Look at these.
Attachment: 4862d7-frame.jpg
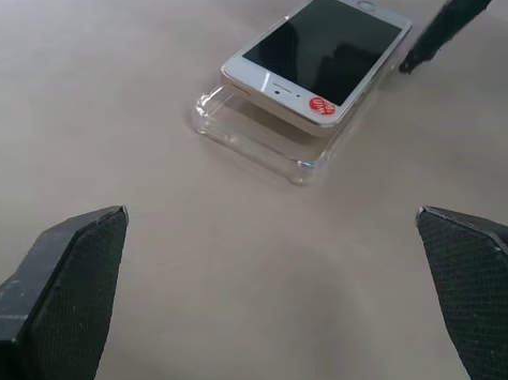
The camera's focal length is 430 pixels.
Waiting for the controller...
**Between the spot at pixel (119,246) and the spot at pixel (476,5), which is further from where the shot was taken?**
The spot at pixel (476,5).

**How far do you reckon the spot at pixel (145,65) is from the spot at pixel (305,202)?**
Best guess: 89 millimeters.

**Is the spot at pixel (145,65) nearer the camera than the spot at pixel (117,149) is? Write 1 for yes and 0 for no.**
0

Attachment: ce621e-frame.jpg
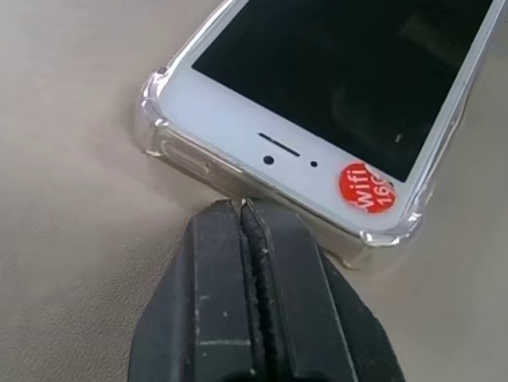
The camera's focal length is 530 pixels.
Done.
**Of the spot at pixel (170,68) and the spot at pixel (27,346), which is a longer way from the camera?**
The farther one is the spot at pixel (170,68).

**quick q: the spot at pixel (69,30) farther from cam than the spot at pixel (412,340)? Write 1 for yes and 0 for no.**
1

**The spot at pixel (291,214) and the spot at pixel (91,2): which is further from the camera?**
The spot at pixel (91,2) is further.

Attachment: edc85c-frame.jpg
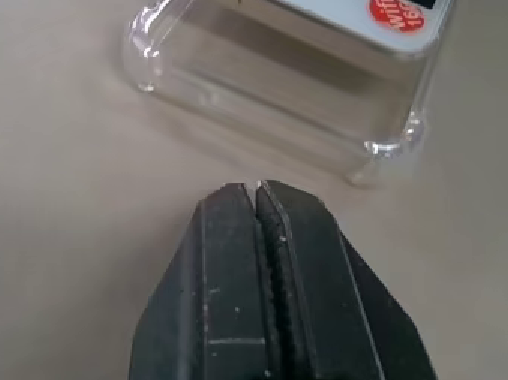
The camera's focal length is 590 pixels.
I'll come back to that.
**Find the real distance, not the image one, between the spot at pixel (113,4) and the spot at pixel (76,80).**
23 millimeters or so.

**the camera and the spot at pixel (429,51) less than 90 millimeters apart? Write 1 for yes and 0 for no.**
0

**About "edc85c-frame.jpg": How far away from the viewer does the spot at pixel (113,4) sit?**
About 125 millimeters.

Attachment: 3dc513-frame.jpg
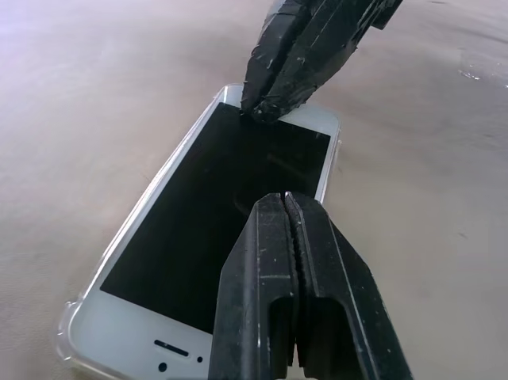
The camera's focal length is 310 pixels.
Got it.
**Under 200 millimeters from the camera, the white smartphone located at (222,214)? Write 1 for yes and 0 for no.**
1

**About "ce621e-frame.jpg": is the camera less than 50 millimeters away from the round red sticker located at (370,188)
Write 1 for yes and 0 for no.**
0

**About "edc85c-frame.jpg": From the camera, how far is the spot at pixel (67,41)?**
That's 117 millimeters.

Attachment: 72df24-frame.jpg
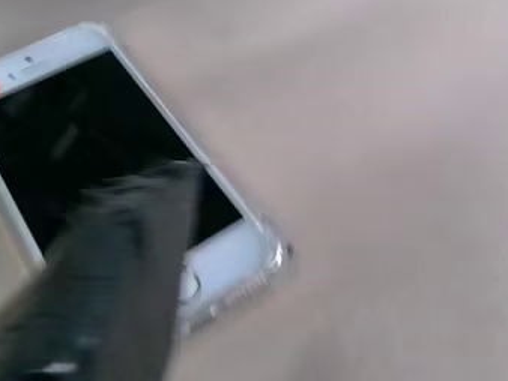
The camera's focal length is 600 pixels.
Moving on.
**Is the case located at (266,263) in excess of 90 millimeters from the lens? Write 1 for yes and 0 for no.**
1

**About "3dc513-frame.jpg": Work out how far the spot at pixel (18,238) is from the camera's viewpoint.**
The spot at pixel (18,238) sits about 91 millimeters away.

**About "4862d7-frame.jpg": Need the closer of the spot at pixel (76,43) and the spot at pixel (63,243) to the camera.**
The spot at pixel (63,243).

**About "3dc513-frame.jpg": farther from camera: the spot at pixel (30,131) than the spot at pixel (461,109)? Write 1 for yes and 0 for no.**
0

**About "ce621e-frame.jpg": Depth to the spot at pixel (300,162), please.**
103 millimeters, roughly.

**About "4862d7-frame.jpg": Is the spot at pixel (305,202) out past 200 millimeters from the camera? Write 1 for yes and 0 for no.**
0

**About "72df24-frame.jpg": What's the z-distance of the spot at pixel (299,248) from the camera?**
Depth: 161 millimeters.

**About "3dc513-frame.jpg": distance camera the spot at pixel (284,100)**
114 millimeters.

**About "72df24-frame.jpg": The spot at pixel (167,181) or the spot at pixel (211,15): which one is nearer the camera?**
the spot at pixel (167,181)

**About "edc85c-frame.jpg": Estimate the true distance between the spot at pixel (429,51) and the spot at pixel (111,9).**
roughly 65 millimeters

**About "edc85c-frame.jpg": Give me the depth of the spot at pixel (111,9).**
Approximately 123 millimeters.

